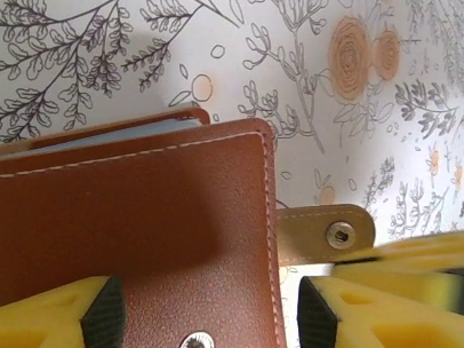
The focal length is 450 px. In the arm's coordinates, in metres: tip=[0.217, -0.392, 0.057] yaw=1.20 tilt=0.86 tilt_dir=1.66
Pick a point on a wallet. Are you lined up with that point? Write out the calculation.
Wallet: at (106, 213)
Going straight down, the gripper lands at: (177, 282)
Gap right in the picture ≈ -0.014 m
Gap up in the picture ≈ 0.018 m
Picture right, in the arm's axes = (cos(yaw), sin(yaw)) = (cos(1.20), sin(1.20)) = (0.362, 0.932)
Picture up, in the arm's axes = (-sin(yaw), cos(yaw)) = (-0.932, 0.362)
Move = gap right · picture right + gap up · picture up = -0.014 · (0.362, 0.932) + 0.018 · (-0.932, 0.362) = (-0.022, -0.007) m
Target = tip + move = (0.217, -0.392) + (-0.022, -0.007) = (0.195, -0.399) m
Length of the move = √((-0.022)² + (-0.007)²) = 0.023 m
Lined up (within 0.02 m)? 0.023 ≥ 0.02, so no
